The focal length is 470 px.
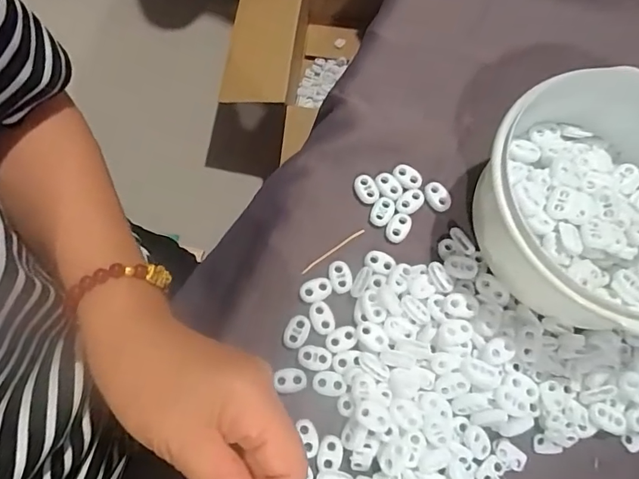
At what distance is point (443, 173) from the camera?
0.36 m

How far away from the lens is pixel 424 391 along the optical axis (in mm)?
302

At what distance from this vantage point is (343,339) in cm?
31.5

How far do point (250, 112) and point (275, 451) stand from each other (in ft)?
2.58

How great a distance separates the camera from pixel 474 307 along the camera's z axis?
1.022ft

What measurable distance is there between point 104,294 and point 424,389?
7.87 inches

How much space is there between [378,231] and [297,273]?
0.217 feet

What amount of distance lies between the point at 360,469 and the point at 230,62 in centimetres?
93.7

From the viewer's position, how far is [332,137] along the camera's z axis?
1.165 feet

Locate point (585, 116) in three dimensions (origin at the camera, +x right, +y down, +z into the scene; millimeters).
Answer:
(182, -85, 333)

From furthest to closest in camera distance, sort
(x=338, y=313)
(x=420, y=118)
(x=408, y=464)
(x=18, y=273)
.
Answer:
(x=420, y=118)
(x=338, y=313)
(x=408, y=464)
(x=18, y=273)

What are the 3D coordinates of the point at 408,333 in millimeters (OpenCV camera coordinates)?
(58, 61, 311)

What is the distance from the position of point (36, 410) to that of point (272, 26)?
88.5 centimetres

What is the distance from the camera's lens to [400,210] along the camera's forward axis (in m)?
0.34

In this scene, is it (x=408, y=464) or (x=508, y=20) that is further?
(x=508, y=20)

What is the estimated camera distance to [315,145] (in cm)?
35.6

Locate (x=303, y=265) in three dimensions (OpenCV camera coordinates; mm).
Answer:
(-12, 18, 332)

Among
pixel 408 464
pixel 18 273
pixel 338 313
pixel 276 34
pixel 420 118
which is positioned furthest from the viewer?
pixel 276 34

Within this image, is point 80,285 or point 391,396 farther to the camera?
point 391,396

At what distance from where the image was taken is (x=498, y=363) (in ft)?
0.98

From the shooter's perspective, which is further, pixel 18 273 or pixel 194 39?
pixel 194 39

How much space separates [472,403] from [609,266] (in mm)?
129

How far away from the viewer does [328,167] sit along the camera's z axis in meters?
0.35
